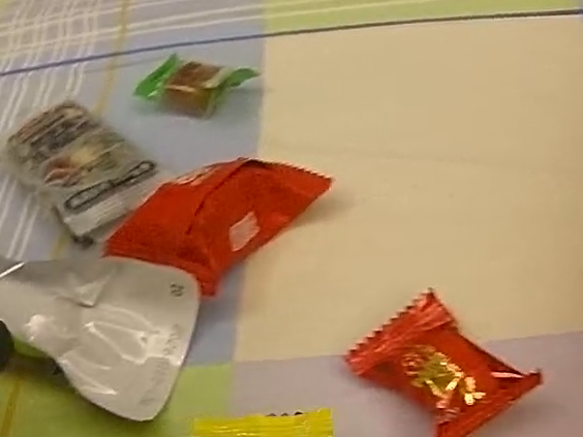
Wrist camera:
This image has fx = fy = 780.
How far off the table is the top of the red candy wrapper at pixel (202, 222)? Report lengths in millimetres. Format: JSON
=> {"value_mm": 26}
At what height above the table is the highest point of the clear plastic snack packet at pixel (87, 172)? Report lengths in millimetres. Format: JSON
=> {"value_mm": 21}
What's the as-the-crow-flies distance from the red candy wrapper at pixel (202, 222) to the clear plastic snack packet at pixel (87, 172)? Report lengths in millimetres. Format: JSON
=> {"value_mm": 57}
